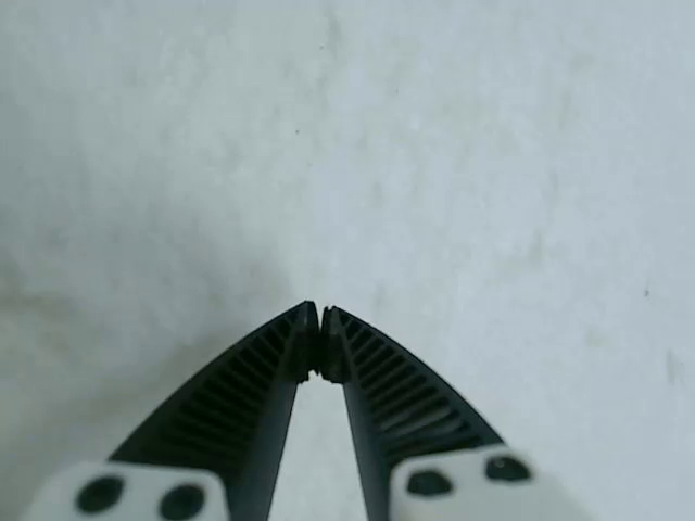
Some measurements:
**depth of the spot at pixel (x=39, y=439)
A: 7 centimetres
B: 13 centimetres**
B

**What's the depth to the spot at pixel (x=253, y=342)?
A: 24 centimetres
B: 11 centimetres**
B

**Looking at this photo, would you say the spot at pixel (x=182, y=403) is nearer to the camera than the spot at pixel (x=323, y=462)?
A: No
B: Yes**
B

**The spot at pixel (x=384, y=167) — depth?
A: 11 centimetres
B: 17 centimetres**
B

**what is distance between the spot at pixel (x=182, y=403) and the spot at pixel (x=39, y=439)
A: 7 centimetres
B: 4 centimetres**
A

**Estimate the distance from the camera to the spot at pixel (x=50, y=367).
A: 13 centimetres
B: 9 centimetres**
A

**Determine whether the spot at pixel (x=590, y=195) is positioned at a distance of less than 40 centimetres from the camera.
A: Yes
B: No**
A

